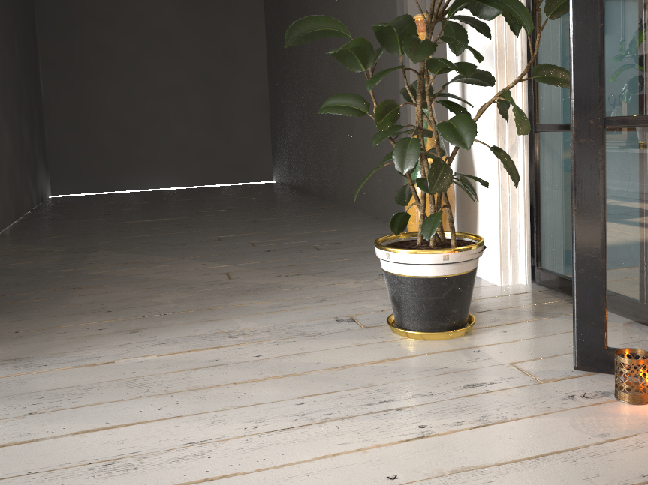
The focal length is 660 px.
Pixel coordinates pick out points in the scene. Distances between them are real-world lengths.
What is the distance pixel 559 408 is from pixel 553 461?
250mm

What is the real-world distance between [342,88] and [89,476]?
4337 millimetres

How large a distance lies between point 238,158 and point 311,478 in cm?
726

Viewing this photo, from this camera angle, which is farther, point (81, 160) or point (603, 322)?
point (81, 160)

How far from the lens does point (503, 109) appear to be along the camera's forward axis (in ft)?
6.91

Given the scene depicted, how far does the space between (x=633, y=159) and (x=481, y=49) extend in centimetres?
119

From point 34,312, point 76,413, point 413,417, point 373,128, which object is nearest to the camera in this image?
point 413,417

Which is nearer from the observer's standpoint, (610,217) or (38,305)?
(610,217)

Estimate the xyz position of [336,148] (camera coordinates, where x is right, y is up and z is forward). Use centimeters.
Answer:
(11, 81, 563)

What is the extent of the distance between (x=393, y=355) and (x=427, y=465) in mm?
630

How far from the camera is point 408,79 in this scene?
4125 millimetres

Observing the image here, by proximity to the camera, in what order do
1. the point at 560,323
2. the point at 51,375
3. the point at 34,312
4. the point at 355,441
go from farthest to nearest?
the point at 34,312 → the point at 560,323 → the point at 51,375 → the point at 355,441

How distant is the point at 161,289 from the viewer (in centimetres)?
294

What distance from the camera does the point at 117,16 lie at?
7.71 meters

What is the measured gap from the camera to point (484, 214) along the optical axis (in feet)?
9.10

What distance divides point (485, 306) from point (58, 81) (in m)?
6.73

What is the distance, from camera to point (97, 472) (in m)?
1.41

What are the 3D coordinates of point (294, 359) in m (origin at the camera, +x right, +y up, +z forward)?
(-0.09, -0.34, 1.99)

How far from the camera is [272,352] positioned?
81.4 inches

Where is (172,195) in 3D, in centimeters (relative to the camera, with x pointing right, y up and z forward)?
(-164, 52, 724)

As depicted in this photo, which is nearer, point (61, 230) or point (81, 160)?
point (61, 230)

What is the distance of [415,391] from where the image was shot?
1719 mm

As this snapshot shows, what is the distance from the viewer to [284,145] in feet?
25.0
